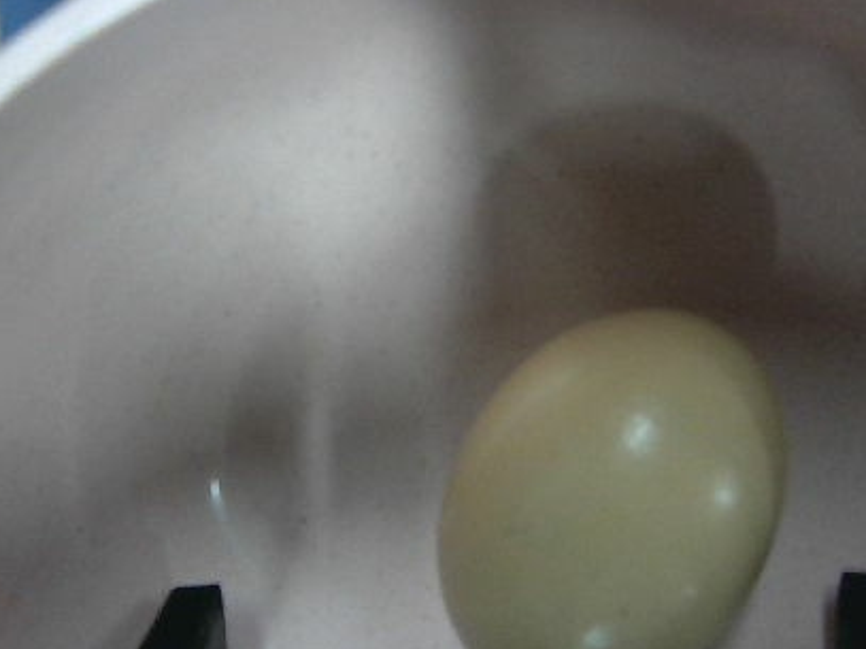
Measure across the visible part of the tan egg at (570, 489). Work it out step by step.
True size ≈ 4.3 cm
Endpoints: (462, 453), (765, 554)
Size in the image = √((765 − 462)² + (554 − 453)²) = 319 px
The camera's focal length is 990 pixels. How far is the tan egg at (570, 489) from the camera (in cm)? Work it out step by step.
Depth = focal length × true size / size in the image = 990 × 4.3 / 319 = 13.3 cm
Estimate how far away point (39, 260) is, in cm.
11.8
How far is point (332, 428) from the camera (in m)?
0.155
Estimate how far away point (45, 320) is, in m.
0.123
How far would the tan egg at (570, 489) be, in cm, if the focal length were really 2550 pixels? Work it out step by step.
Depth = focal length × true size / size in the image = 2550 × 4.3 / 319 = 34.4 cm
